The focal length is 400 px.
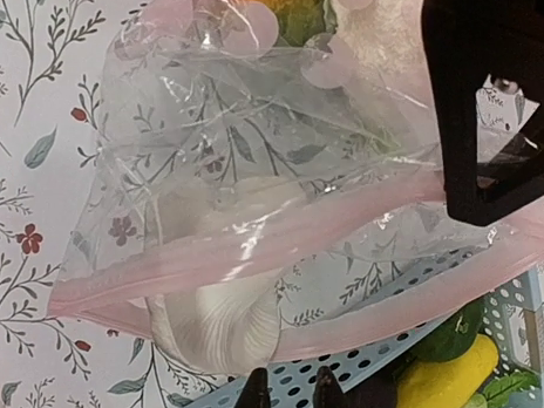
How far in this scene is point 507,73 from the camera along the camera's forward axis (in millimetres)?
64

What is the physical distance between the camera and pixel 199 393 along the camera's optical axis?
272 millimetres

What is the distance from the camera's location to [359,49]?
0.20 meters

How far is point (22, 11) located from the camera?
0.20 meters

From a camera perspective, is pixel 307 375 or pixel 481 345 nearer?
pixel 307 375

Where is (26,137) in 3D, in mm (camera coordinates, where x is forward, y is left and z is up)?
(217, 155, 39)

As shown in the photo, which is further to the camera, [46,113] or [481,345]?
[481,345]

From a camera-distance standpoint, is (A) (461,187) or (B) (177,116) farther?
(B) (177,116)

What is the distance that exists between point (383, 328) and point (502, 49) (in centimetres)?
12.4

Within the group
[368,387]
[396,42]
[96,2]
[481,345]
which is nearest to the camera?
[396,42]

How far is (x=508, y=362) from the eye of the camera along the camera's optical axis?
1.032ft

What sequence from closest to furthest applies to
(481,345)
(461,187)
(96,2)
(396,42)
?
(461,187) < (396,42) < (96,2) < (481,345)

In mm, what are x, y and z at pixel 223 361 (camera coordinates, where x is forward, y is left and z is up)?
(138, 18, -58)

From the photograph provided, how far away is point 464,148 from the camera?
0.09m

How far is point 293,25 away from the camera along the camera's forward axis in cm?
22.0

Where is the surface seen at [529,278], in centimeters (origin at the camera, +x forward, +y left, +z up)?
(24.9, -18.8, -5.8)

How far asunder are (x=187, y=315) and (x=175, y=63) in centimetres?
16.7

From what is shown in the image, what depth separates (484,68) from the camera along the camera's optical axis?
0.218 feet

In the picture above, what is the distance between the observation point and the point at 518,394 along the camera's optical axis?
31.4cm

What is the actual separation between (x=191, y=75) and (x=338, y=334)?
0.566ft

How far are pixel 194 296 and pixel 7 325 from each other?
0.624 feet

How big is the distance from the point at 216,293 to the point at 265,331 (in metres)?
0.03

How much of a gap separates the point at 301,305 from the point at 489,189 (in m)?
0.20
